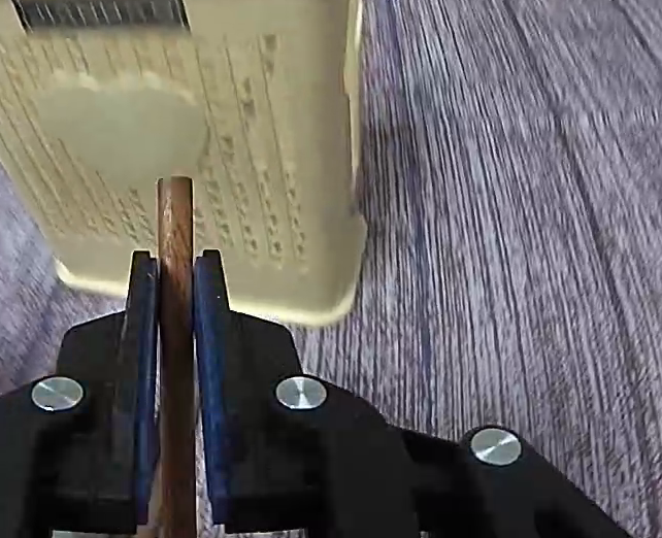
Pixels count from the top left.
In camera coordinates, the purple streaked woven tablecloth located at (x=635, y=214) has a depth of 27.6 cm.
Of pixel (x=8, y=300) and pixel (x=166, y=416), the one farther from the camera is pixel (x=8, y=300).
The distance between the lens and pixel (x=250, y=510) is 7.6 cm.
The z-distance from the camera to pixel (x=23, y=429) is 7.2 cm.
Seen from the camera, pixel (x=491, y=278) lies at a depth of 26.3 cm.
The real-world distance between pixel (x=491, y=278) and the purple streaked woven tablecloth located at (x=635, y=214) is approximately 8.1 cm.
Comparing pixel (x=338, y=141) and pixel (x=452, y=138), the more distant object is pixel (x=452, y=138).
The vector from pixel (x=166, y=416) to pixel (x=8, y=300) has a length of 18.3 cm.
